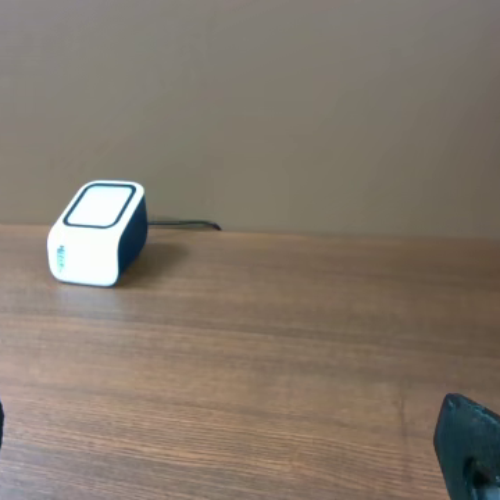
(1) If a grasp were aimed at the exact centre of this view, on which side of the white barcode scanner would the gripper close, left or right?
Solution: Right.
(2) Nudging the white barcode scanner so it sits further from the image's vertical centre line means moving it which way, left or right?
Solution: Left.
